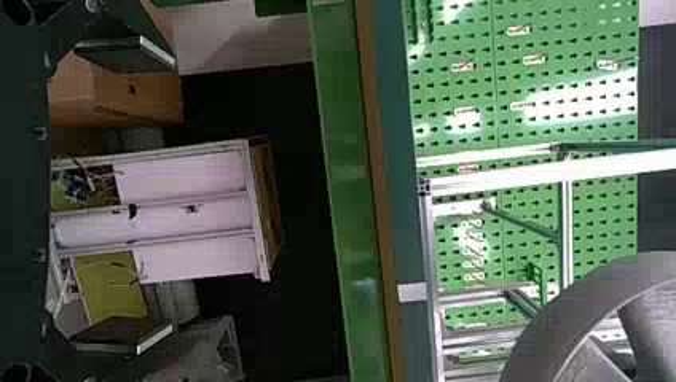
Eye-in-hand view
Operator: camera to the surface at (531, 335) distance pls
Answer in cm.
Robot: 28.3 cm
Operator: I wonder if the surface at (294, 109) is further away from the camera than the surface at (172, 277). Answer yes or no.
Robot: yes
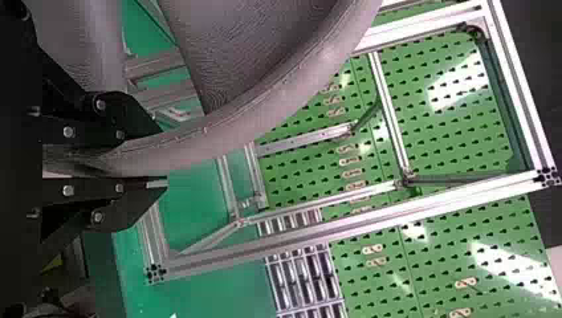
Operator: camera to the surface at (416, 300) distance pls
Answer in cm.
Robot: 107.3 cm
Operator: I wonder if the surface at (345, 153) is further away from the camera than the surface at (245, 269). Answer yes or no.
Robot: yes
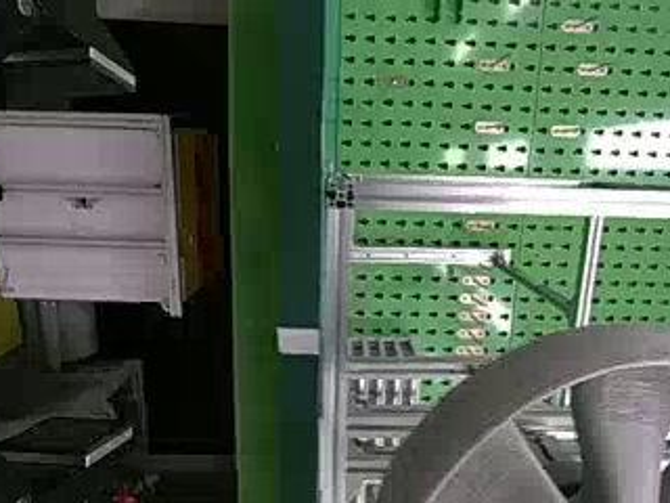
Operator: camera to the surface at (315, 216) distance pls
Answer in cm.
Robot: 30.5 cm
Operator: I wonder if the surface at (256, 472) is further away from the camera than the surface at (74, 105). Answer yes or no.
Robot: no
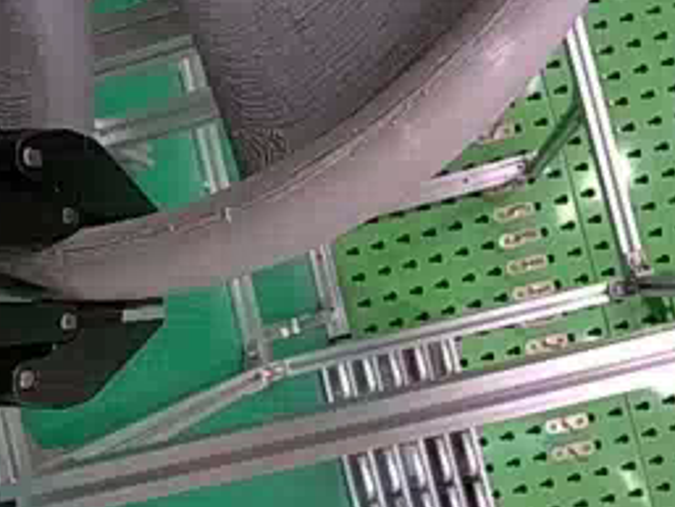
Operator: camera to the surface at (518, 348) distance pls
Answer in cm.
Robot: 101.5 cm
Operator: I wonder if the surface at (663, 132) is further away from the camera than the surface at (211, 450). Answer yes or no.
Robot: yes
